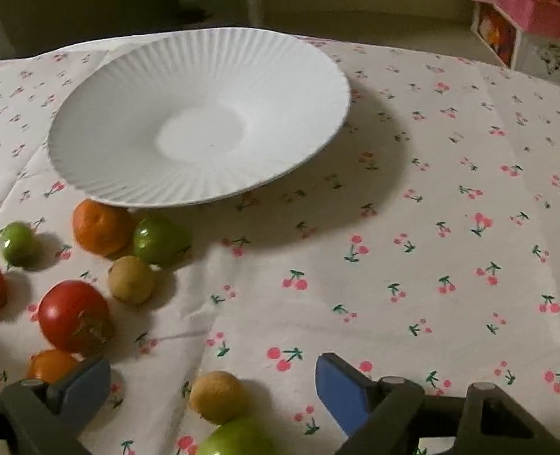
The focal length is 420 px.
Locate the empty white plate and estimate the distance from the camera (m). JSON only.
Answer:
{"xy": [116, 118], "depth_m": 0.295}

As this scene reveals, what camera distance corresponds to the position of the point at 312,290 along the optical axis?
22.0 cm

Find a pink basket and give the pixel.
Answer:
(542, 10)

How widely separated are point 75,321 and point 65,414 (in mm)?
111

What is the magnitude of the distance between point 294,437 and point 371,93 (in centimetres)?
27.2

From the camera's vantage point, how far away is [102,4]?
63.8cm

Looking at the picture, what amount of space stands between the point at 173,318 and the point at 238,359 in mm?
42

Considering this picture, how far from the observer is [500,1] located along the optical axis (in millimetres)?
920

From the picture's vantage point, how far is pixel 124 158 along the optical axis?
0.27m

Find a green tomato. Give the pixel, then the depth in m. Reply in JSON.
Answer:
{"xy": [233, 448], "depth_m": 0.152}

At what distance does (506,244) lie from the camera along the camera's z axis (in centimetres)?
23.3

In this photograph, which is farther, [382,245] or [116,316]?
[382,245]

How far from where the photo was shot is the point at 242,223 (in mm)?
252

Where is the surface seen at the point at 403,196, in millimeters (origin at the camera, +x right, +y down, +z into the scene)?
(80, -21, 262)

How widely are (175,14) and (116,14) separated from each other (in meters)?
0.43

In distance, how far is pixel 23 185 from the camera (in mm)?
290

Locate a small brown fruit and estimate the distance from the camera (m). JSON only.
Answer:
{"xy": [218, 397], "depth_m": 0.170}

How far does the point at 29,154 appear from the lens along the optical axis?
31.5cm

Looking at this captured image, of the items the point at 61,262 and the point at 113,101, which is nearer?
the point at 61,262

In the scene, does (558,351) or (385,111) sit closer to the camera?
(558,351)

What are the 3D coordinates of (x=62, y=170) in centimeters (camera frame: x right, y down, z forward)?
(-13.4, -3.8, 23.3)
